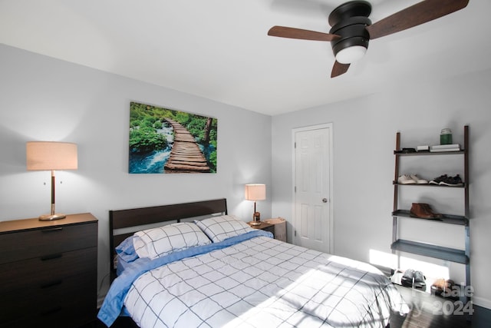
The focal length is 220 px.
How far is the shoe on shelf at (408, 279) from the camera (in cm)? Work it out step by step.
Endpoints: (408, 269), (408, 287)
Physical size ≈ 21.5 cm
Size in pixels = 287 − 269 = 18 px
Distance from the camera = focal length × physical size / size in pixels = 220 × 21.5 / 18 = 262.8 cm
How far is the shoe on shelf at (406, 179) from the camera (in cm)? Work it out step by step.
Endpoints: (397, 181), (415, 181)
Physical size ≈ 22.3 cm
Size in pixels = 415 − 397 = 18 px
Distance from the camera = focal length × physical size / size in pixels = 220 × 22.3 / 18 = 272.6 cm
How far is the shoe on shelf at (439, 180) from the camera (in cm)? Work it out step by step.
Endpoints: (430, 184), (447, 174)
Physical size ≈ 21.7 cm
Size in pixels = √((447 − 430)² + (184 − 174)²) = 20 px
Distance from the camera = focal length × physical size / size in pixels = 220 × 21.7 / 20 = 238.7 cm
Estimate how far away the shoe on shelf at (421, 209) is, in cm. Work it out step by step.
Endpoints: (409, 210), (435, 213)
Physical size ≈ 30.3 cm
Size in pixels = √((435 − 409)² + (213 − 210)²) = 26 px
Distance from the camera = focal length × physical size / size in pixels = 220 × 30.3 / 26 = 256.4 cm
